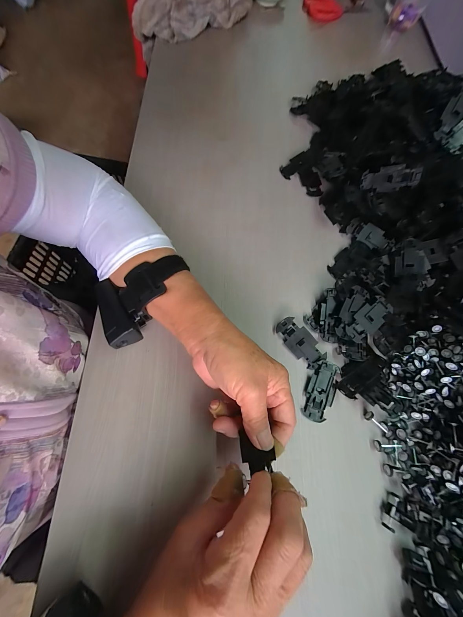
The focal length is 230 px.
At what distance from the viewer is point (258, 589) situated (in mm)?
128

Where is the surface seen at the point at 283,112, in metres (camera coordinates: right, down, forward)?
(0.090, -0.341, 0.406)

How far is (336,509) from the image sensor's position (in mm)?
227

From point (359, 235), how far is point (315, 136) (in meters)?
0.20

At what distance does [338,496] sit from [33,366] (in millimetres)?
304

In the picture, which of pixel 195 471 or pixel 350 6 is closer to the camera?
pixel 195 471

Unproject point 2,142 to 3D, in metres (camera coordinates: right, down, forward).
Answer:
(-0.160, -0.117, 0.163)

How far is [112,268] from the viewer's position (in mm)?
233

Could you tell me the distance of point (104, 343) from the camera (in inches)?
9.95

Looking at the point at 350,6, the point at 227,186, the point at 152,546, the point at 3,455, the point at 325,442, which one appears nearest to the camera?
the point at 3,455

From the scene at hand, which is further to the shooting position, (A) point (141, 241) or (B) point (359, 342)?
(B) point (359, 342)

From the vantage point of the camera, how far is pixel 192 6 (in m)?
0.44

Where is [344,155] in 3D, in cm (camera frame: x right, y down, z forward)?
(16.7, -22.6, 34.5)

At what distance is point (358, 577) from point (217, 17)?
2.720ft

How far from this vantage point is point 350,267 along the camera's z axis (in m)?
0.31

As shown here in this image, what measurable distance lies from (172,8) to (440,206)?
565 mm

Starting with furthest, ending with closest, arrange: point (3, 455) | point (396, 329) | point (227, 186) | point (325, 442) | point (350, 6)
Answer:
1. point (350, 6)
2. point (227, 186)
3. point (396, 329)
4. point (325, 442)
5. point (3, 455)

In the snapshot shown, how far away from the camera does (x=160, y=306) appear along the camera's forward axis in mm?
218

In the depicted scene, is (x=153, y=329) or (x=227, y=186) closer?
(x=153, y=329)

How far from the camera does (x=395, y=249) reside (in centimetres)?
29.1

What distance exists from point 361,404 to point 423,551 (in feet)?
0.43

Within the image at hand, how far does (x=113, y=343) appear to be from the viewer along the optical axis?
23.0 centimetres

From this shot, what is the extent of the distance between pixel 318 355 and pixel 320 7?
0.72 metres
